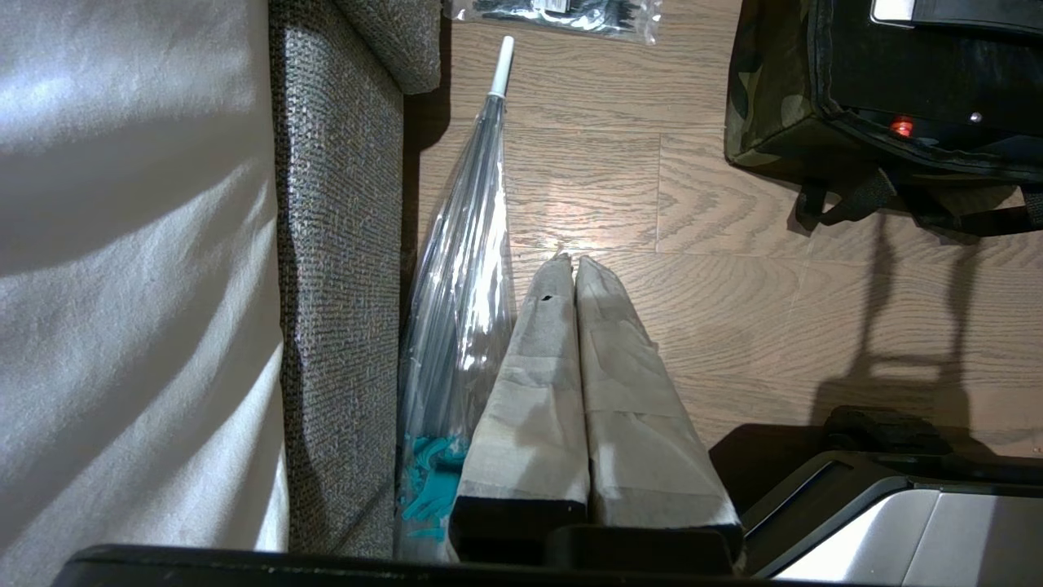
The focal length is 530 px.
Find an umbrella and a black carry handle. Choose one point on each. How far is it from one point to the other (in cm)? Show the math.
Umbrella: pixel (458, 327), depth ≈ 54.1 cm
Black carry handle: pixel (1008, 221), depth ≈ 50.3 cm
Offset in the image plane ≈ 54.0 cm
Depth offset = 54.1 − 50.3 = 3.8 cm
Total distance = √(offset in the image plane² + depth offset²) = √(54.0² + 3.8²) = 54.1 cm
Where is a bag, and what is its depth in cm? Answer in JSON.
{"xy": [885, 88], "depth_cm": 42.7}
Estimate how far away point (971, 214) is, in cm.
53.2
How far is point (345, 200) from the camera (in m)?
0.328
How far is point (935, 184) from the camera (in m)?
0.507
